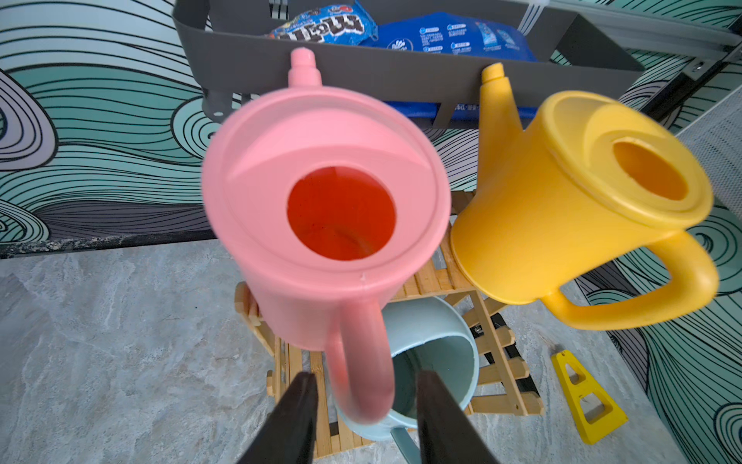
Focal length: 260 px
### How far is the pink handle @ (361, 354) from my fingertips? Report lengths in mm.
approx. 17 mm

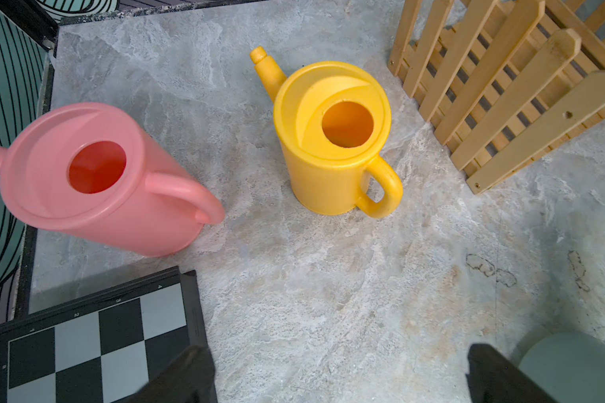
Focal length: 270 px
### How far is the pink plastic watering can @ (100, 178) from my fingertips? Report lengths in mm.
approx. 235 mm

